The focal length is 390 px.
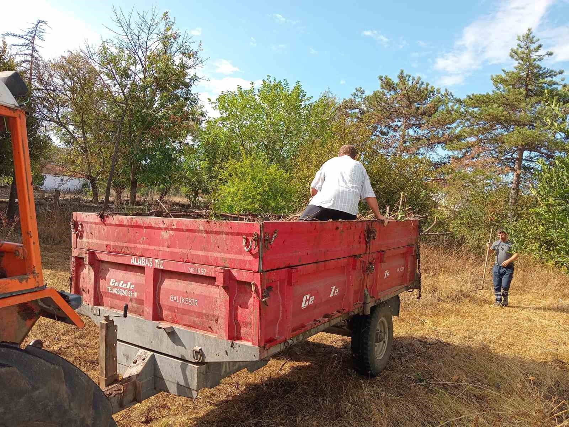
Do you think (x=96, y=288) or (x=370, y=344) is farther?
(x=370, y=344)

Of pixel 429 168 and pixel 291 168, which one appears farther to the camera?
pixel 291 168

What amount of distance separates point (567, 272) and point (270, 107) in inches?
625

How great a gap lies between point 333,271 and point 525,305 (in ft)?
24.7

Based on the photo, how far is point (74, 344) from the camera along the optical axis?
480 centimetres

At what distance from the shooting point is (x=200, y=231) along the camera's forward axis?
2.71 metres

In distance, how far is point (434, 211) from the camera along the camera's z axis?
12.8 meters

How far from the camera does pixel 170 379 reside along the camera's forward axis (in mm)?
2729

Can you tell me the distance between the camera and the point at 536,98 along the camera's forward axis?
1446 centimetres

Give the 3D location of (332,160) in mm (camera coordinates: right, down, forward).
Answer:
(573, -632, 4637)

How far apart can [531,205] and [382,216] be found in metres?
11.4

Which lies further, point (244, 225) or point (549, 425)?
point (549, 425)

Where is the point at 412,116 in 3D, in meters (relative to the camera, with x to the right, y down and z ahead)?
(7.59, -5.76, 23.09)

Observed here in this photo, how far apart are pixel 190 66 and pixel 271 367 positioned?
12922 mm

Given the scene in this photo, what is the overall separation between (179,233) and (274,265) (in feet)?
2.42

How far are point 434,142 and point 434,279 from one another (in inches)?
560

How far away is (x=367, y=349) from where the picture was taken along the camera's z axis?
429 cm

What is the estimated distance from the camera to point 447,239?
13766mm

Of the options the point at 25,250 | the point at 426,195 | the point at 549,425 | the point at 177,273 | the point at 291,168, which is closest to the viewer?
the point at 25,250

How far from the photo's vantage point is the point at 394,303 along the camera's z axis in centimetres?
513

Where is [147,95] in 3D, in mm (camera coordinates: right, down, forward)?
(-5100, -4361, 14469)

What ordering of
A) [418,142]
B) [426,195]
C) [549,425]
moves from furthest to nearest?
[418,142] → [426,195] → [549,425]

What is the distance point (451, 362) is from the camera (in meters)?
5.10
